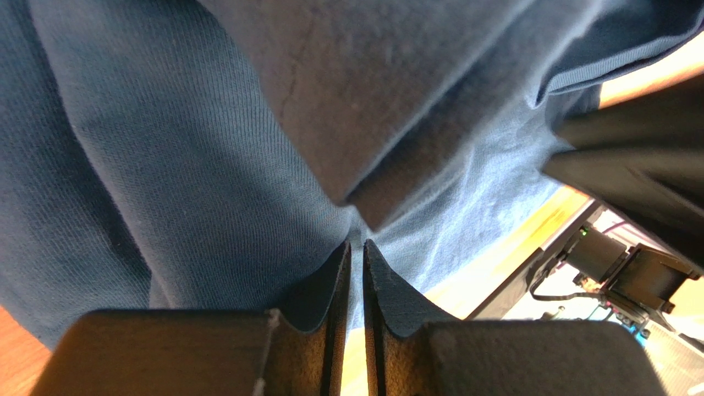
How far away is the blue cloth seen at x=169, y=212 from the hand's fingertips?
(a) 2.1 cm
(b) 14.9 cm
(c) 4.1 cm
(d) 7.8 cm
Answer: d
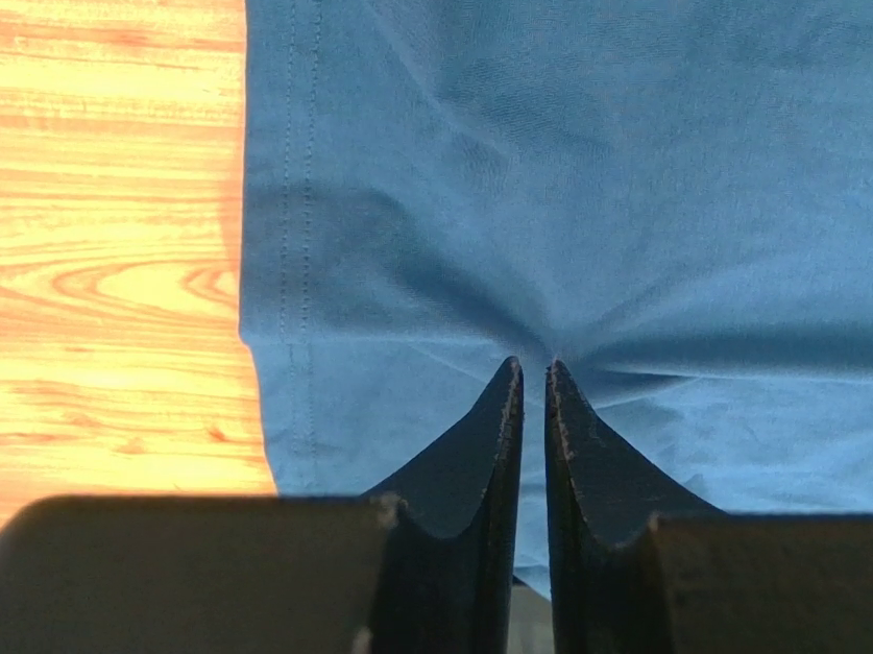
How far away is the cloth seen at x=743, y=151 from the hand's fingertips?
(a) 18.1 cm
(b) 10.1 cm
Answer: b
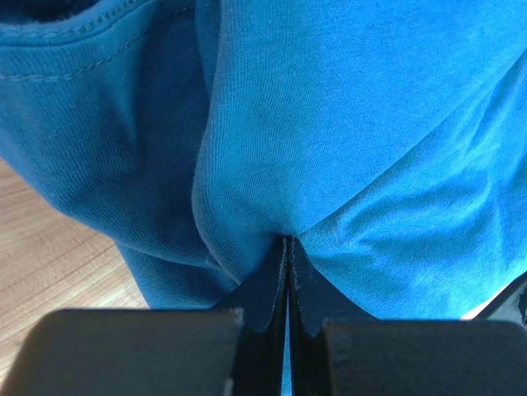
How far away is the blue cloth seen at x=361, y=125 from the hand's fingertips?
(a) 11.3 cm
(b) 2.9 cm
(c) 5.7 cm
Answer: c
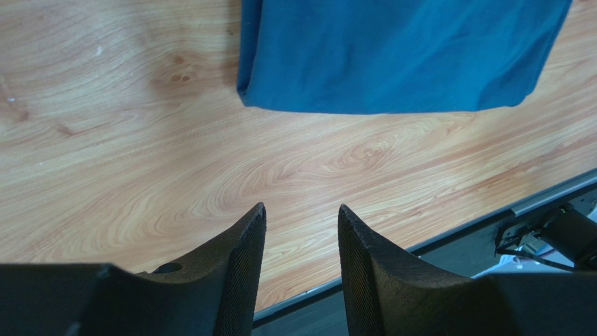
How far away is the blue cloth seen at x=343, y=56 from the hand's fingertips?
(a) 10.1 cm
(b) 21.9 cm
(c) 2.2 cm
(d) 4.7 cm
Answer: a
